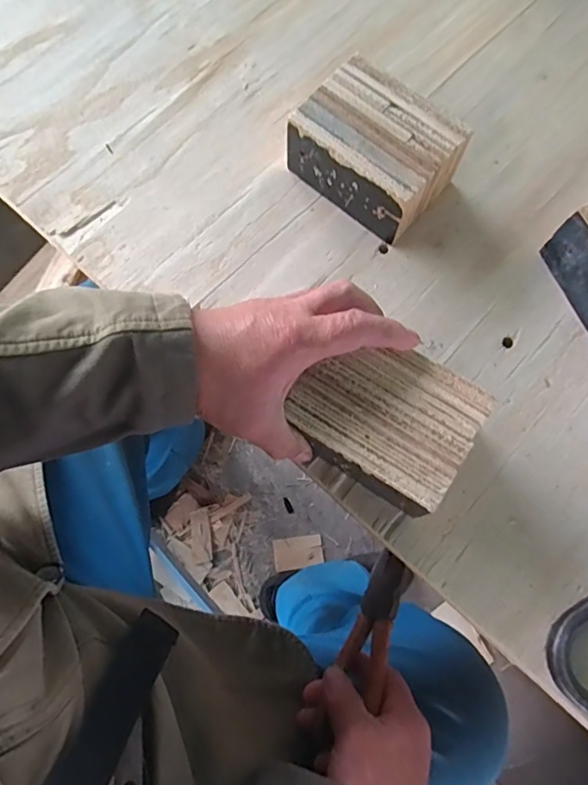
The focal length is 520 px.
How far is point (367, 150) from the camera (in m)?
0.411
